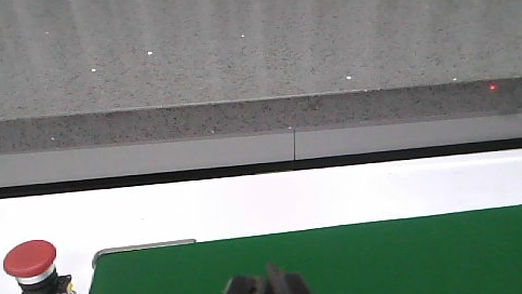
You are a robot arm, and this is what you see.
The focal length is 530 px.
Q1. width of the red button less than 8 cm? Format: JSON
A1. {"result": true}

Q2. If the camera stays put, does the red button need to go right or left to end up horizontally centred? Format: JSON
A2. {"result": "right"}

